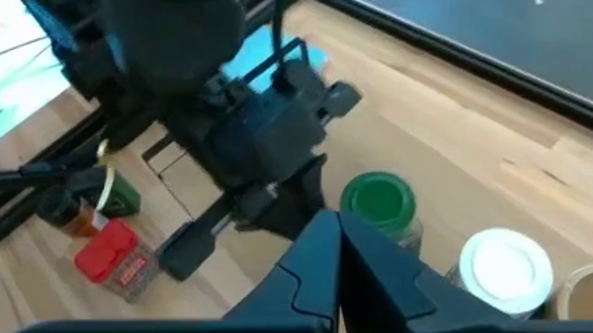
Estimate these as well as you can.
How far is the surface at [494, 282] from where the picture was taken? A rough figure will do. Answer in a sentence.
The image puts the surface at [494, 282] at a depth of 22 cm.

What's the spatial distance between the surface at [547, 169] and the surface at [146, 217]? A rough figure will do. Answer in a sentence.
The actual distance between the surface at [547, 169] and the surface at [146, 217] is close to 51 cm.

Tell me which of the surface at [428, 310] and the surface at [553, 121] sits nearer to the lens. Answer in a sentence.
Out of the surface at [428, 310] and the surface at [553, 121], closest to the camera is the surface at [428, 310].

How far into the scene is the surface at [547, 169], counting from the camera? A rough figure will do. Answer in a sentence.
In camera coordinates, the surface at [547, 169] has a depth of 52 cm.

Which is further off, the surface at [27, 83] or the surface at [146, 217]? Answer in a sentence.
Between the surface at [27, 83] and the surface at [146, 217], the more distant from the lens is the surface at [27, 83].

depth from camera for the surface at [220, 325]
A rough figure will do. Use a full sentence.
The distance between the camera and the surface at [220, 325] comes out to 4 cm.

